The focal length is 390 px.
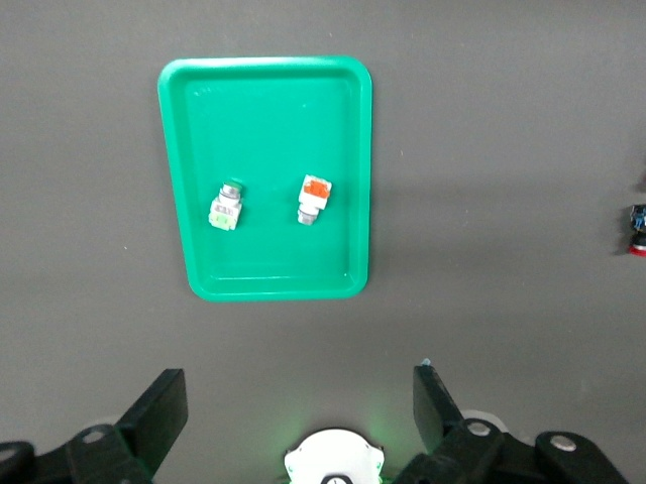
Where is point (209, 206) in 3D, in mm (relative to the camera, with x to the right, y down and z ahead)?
(-166, -57, 558)

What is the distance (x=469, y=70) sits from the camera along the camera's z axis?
0.50 m

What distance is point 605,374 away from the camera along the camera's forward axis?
68.0 cm

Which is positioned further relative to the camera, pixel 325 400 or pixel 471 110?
pixel 325 400

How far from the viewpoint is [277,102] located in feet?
1.68

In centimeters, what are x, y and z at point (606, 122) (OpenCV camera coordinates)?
(38.3, -17.0, 53.0)

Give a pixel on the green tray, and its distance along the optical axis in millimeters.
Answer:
[273, 131], 525 millimeters

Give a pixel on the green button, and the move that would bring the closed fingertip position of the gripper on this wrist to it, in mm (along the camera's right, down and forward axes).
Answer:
(226,206), offset (-126, -117, 373)

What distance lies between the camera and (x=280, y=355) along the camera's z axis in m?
0.65

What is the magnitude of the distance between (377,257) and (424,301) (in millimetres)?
110

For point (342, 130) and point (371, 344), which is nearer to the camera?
point (342, 130)

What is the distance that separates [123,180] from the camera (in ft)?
1.79

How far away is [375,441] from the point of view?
72.3 centimetres

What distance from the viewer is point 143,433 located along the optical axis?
0.12m

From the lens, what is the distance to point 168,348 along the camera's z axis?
2.108 feet

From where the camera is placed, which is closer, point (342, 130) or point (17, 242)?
point (342, 130)

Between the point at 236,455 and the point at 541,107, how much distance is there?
2.514 ft

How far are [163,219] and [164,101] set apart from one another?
0.545ft

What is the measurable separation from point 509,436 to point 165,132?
511 mm
